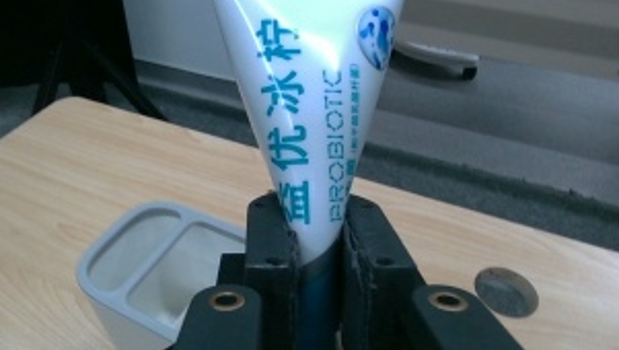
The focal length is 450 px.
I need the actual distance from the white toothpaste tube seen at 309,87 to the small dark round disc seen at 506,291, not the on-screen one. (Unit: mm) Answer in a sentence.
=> The distance from the white toothpaste tube seen at 309,87 to the small dark round disc seen at 506,291 is 357 mm.
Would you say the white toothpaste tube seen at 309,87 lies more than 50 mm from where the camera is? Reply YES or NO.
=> YES
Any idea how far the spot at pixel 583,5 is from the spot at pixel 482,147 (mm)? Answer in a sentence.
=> The estimated distance from the spot at pixel 482,147 to the spot at pixel 583,5 is 488 mm.
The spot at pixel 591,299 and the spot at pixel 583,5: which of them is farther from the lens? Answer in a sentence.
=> Of the spot at pixel 591,299 and the spot at pixel 583,5, the more remote from the camera is the spot at pixel 583,5.
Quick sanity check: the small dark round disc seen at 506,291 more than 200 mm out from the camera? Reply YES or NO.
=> YES
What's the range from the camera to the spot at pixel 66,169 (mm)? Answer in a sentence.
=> The estimated depth of the spot at pixel 66,169 from the camera is 458 mm.
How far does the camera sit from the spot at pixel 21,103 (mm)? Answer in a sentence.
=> The range from the camera to the spot at pixel 21,103 is 1595 mm.
